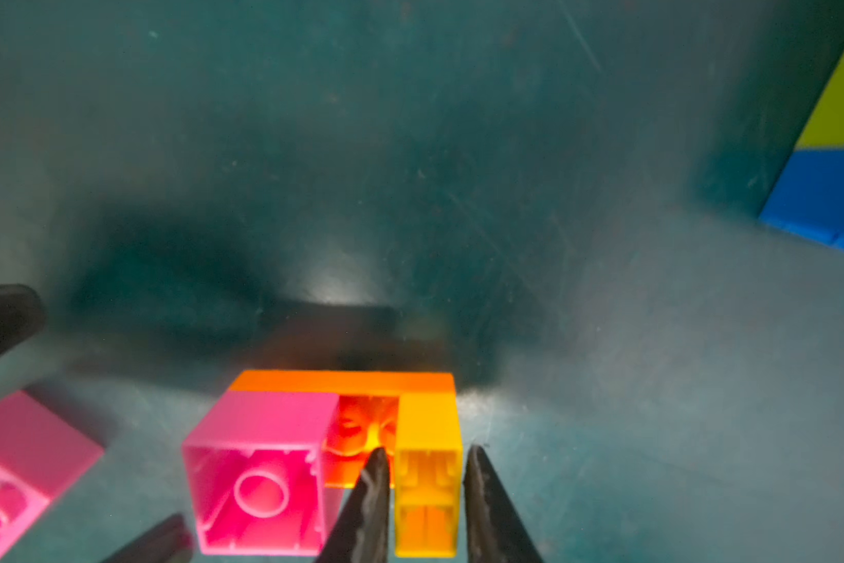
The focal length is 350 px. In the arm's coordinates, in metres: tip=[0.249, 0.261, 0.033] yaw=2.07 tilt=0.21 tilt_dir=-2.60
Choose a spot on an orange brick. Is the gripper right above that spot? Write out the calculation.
Orange brick: at (344, 381)
Where the gripper would land: (423, 468)
Offset right in the picture: about -0.023 m
Offset up in the picture: about 0.020 m
Picture right, in the arm's axes = (cos(yaw), sin(yaw)) = (cos(2.07), sin(2.07)) = (-0.479, 0.878)
Picture up, in the arm's axes = (-sin(yaw), cos(yaw)) = (-0.878, -0.479)
Move = offset right * picture right + offset up * picture up = -0.023 * (-0.479, 0.878) + 0.020 * (-0.878, -0.479) = (-0.007, -0.030) m
Goal = tip + move = (0.249, 0.261) + (-0.007, -0.030) = (0.242, 0.231) m
Distance to move = sqrt((-0.007)^2 + (-0.030)^2) = 0.031 m
Lined up (within 0.02 m)? 0.031 >= 0.02, so no
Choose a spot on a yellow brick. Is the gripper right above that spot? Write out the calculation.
Yellow brick: at (427, 423)
Where the gripper would land: (423, 468)
Offset right in the picture: about 0.001 m
Offset up in the picture: about 0.017 m
Picture right, in the arm's axes = (cos(yaw), sin(yaw)) = (cos(2.07), sin(2.07)) = (-0.479, 0.878)
Picture up, in the arm's axes = (-sin(yaw), cos(yaw)) = (-0.878, -0.479)
Move = offset right * picture right + offset up * picture up = 0.001 * (-0.479, 0.878) + 0.017 * (-0.878, -0.479) = (-0.015, -0.007) m
Goal = tip + move = (0.249, 0.261) + (-0.015, -0.007) = (0.234, 0.254) m
Distance to move = sqrt((-0.015)^2 + (-0.007)^2) = 0.017 m
Lined up (within 0.02 m)? 0.017 < 0.02, so yes
